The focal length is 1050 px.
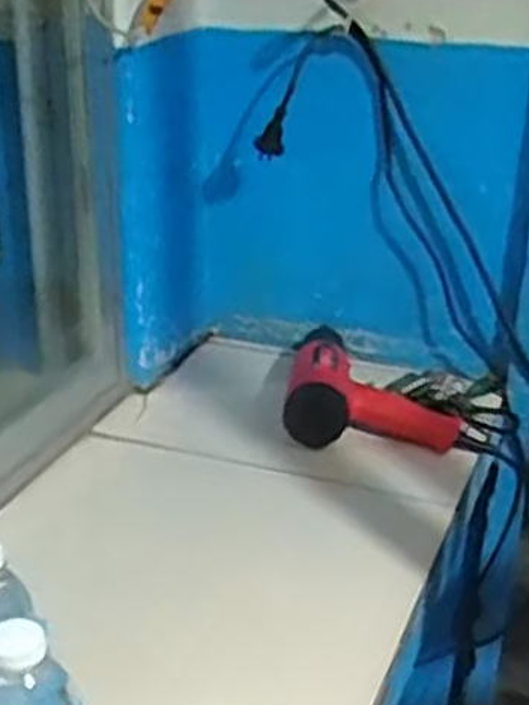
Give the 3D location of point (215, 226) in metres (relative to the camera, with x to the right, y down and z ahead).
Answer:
(-0.062, -0.154, 1.336)

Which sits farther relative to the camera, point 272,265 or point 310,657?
point 272,265

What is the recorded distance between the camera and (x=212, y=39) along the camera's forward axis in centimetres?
123.4

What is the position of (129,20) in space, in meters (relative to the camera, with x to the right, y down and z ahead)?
(-0.140, -0.340, 1.130)

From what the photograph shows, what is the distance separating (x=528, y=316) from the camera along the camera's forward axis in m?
1.242

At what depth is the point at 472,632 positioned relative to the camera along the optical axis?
1393 millimetres

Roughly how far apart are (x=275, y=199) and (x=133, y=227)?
198 millimetres

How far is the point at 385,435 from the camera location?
115.7 centimetres

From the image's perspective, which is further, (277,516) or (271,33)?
(271,33)

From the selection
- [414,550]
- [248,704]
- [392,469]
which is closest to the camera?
[248,704]

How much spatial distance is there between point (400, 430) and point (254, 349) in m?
0.261

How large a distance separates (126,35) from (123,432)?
16.71 inches

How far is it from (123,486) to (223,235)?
1.265 ft

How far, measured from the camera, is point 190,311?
1.339m

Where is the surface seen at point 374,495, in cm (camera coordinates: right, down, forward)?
(11.2, 14.6, 105.2)

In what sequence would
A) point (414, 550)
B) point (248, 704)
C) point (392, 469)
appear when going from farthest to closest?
point (392, 469)
point (414, 550)
point (248, 704)

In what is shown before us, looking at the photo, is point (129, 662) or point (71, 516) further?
point (71, 516)

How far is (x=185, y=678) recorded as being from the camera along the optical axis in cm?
87.7

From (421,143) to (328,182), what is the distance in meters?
0.122

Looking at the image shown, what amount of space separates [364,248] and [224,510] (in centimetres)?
40.3

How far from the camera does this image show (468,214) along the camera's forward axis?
4.023 feet

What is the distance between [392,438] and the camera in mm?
1157

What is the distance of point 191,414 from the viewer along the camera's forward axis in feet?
3.895
